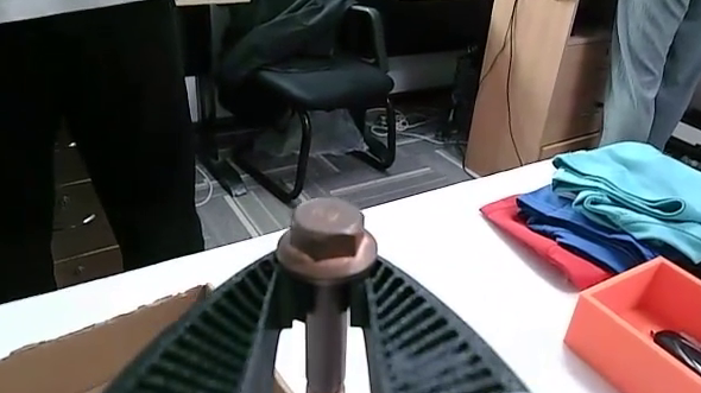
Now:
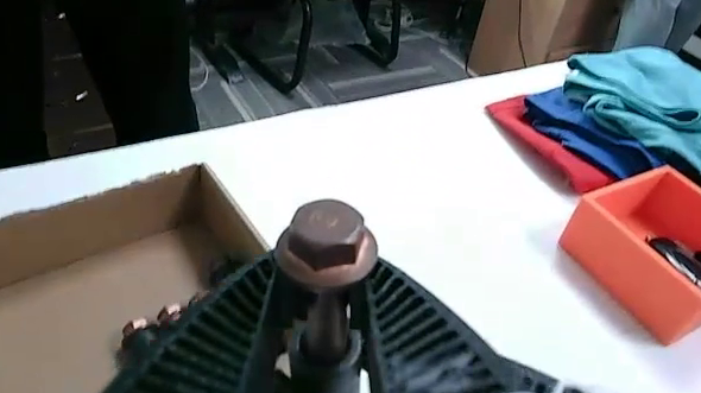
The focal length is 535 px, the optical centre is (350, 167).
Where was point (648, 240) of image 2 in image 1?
[652, 334]
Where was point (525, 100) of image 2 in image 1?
[517, 200]
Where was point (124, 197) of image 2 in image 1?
[131, 323]
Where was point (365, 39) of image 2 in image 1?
[363, 146]
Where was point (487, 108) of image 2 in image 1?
[482, 210]
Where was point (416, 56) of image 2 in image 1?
[413, 159]
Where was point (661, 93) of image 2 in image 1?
[646, 185]
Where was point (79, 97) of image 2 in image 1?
[86, 220]
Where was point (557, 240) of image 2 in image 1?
[563, 338]
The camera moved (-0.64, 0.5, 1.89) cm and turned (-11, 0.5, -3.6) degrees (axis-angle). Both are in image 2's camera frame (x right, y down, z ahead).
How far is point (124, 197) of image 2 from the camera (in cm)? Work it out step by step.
Same point in image 1: (131, 323)
Lens distortion: small
Without the rotation = (131, 323) rotated by (11, -0.5, 3.6) degrees = (127, 203)
Disparity in y = 203 - 197 = 6 px, too small to triangulate
Estimated depth: about 34.1 cm
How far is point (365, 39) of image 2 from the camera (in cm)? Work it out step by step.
Same point in image 1: (363, 146)
Lens distortion: small
Without the rotation = (363, 146) rotated by (11, -0.5, 3.6) degrees = (363, 42)
Disparity in y = 42 - 39 = 3 px, too small to triangulate
Estimated depth: about 209.8 cm
